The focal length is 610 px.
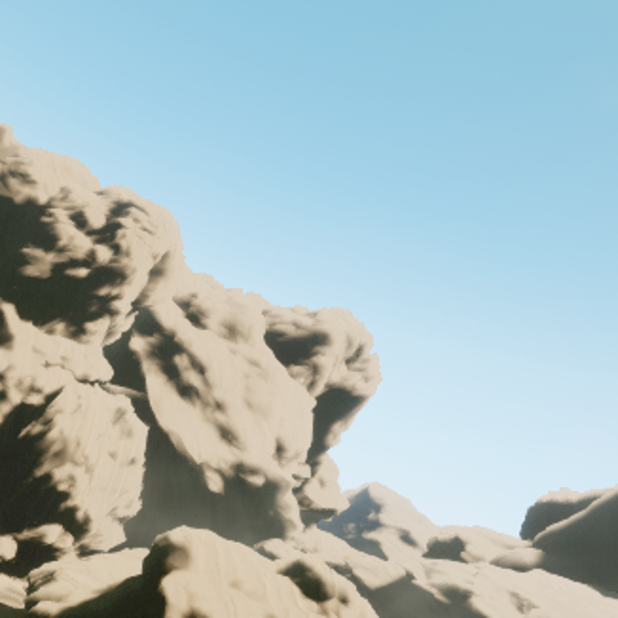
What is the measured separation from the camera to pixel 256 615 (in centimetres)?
2901

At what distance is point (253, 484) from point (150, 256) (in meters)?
27.4

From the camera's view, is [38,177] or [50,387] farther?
[38,177]

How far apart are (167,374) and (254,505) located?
19.7 meters

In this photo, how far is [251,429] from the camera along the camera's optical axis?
2868 inches

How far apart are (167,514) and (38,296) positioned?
2689 cm

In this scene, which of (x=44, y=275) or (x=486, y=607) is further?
(x=486, y=607)

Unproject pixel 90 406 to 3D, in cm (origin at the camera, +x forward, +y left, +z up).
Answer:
(5072, 1939, -862)

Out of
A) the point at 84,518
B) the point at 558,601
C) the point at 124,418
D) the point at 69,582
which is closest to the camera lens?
the point at 69,582

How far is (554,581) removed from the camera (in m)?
71.2

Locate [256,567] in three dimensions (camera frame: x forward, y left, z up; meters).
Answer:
(31.70, 2.94, -13.70)

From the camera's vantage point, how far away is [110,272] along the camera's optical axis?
5626 cm

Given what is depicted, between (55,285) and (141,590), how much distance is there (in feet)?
109

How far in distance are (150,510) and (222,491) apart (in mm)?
8110

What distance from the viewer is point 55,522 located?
4983 centimetres

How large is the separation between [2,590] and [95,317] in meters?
24.9

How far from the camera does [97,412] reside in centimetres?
5269

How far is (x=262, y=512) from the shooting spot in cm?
6703

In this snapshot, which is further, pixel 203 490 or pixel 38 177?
pixel 203 490

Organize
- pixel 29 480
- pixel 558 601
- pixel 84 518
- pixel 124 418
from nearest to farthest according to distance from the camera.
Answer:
pixel 29 480, pixel 84 518, pixel 124 418, pixel 558 601

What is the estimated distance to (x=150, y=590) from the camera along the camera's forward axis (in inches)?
1133

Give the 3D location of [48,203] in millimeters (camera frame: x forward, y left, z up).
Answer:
(58689, 26773, 10702)

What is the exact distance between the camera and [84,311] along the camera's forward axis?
55.9 m
